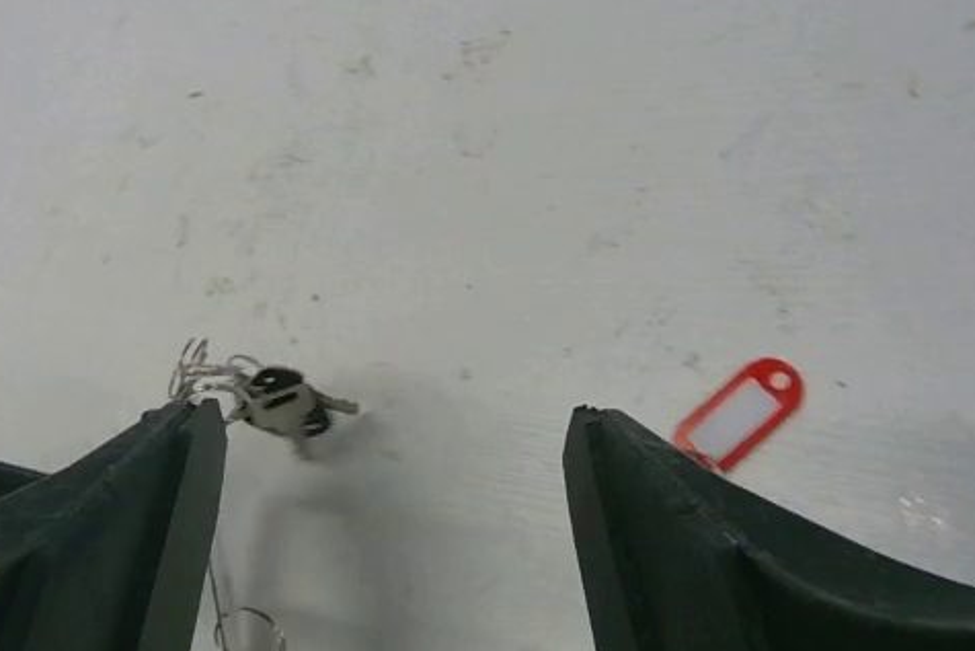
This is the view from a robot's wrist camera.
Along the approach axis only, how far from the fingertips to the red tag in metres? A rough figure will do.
0.08 meters
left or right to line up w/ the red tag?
right
